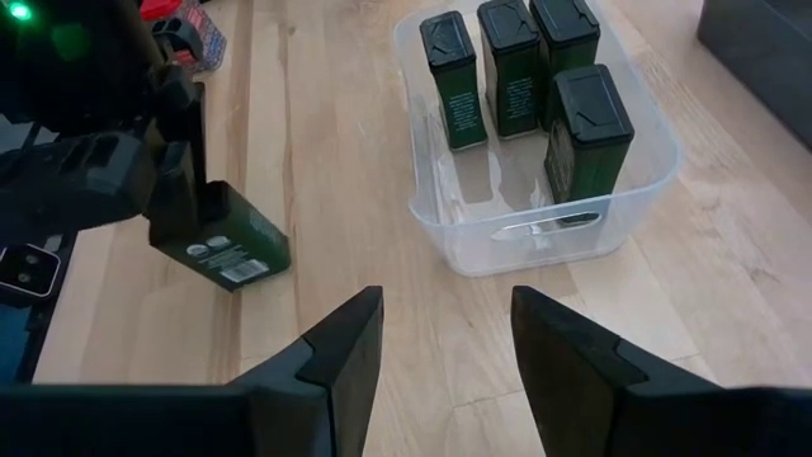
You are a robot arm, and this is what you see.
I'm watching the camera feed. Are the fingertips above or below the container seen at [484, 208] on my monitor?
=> below
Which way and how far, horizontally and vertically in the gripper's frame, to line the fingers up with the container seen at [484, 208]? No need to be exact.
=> right by 5 centimeters, down by 4 centimeters
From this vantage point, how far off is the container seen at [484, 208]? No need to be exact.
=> approx. 30 centimeters
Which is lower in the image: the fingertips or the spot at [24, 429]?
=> the spot at [24, 429]
